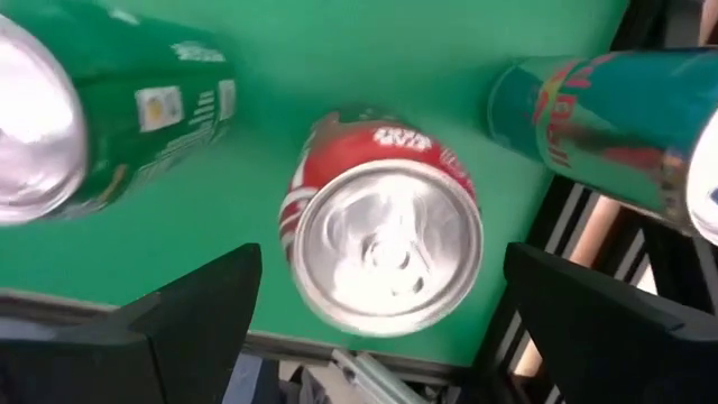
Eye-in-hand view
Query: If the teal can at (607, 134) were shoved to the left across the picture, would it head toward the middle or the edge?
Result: The middle
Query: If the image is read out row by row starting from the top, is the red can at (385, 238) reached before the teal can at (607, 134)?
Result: No
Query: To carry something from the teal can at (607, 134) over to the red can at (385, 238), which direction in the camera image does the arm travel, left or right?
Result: Left
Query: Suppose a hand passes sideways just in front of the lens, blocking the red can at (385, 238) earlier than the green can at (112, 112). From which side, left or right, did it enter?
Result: Right
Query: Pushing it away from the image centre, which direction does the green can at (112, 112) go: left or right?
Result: Left
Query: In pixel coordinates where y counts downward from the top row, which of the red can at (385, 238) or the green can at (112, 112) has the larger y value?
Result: The red can
